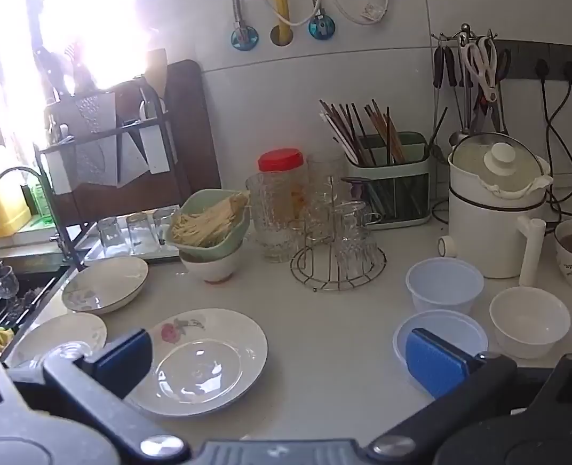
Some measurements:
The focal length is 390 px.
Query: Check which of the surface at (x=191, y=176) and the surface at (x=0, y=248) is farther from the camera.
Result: The surface at (x=0, y=248).
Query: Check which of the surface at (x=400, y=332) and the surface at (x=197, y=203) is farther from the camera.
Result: The surface at (x=197, y=203).
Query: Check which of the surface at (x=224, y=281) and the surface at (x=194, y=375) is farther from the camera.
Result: The surface at (x=224, y=281).
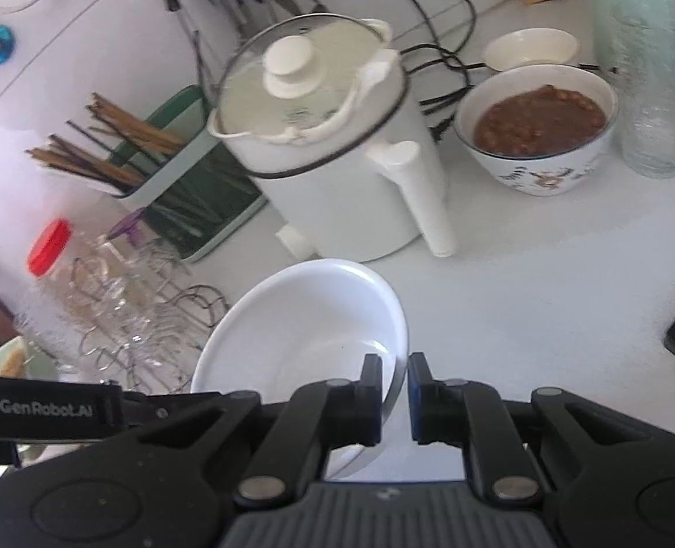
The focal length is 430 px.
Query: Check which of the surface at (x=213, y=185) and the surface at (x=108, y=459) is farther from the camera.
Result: The surface at (x=213, y=185).
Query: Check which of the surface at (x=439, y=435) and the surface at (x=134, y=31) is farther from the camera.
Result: The surface at (x=134, y=31).
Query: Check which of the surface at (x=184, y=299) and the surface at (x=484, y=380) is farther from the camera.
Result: The surface at (x=184, y=299).
